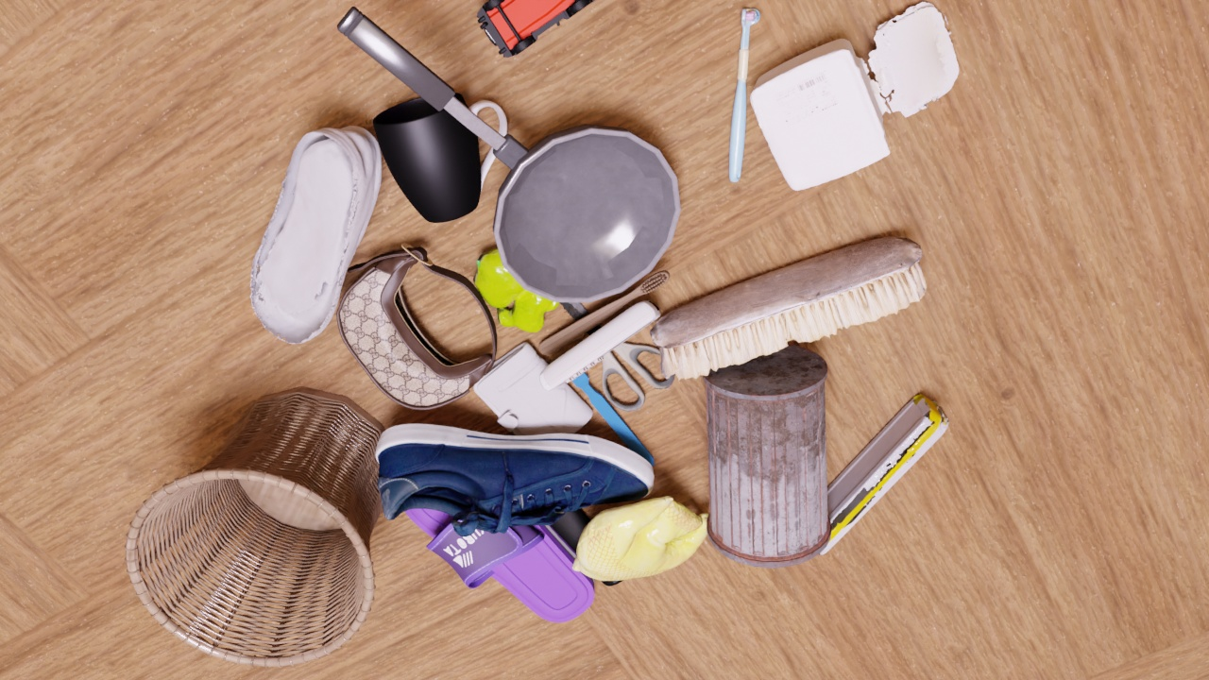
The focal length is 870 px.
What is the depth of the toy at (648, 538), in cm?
95.5
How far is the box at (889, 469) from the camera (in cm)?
93.9
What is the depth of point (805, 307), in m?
0.82
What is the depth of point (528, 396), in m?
0.91
